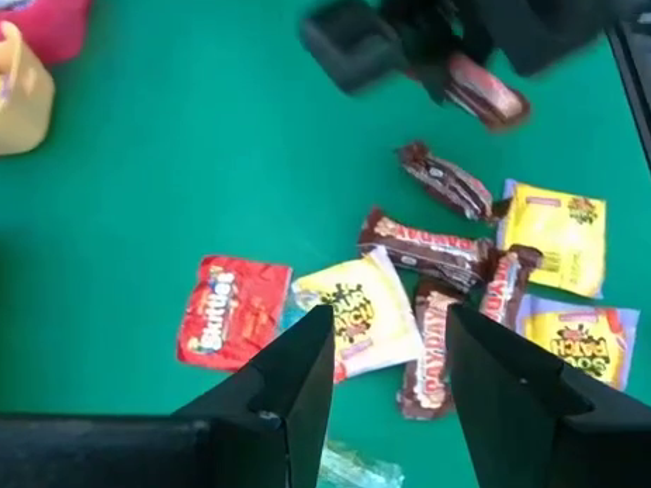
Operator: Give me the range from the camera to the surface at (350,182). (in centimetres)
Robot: 37.1 cm.
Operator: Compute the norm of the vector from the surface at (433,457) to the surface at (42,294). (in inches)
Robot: 12.7 in.
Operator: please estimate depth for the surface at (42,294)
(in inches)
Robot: 14.4 in.
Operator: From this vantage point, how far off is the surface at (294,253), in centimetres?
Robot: 35.6 cm.
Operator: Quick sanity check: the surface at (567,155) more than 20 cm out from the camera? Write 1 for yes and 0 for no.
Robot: 1
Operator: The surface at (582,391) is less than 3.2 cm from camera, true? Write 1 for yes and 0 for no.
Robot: 0
